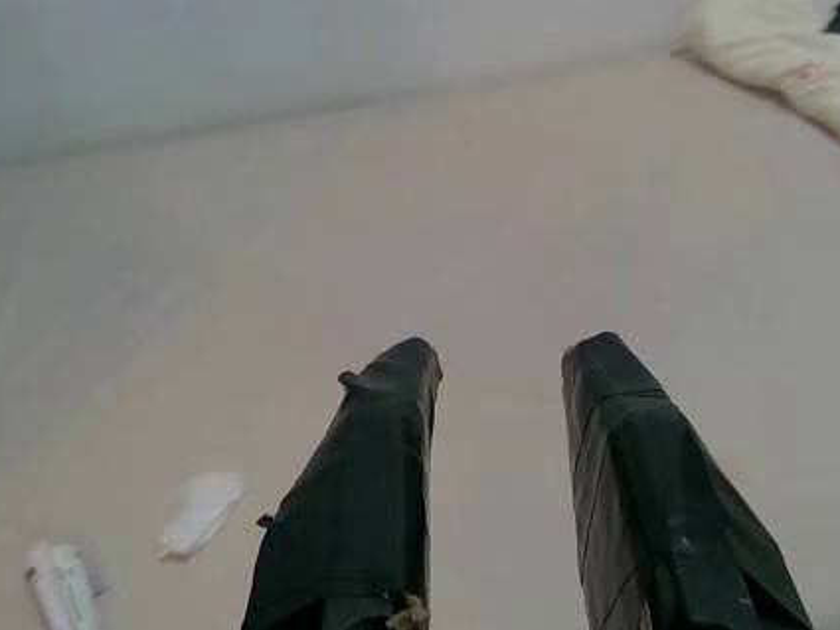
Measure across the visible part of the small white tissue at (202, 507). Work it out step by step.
Real size ≈ 6.8 cm
Edges: (171, 557), (224, 473)
Size in pixels = √((224 − 171)² + (557 − 473)²) = 99 px
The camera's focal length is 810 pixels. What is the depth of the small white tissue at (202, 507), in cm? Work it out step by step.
Depth = focal length × real size ÷ size in pixels = 810 × 6.8 ÷ 99 = 55.6 cm
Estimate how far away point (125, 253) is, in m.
0.860
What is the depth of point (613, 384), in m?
0.087
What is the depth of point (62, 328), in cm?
77.9
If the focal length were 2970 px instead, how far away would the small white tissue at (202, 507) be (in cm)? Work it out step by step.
Depth = focal length × real size ÷ size in pixels = 2970 × 6.8 ÷ 99 = 204.0 cm
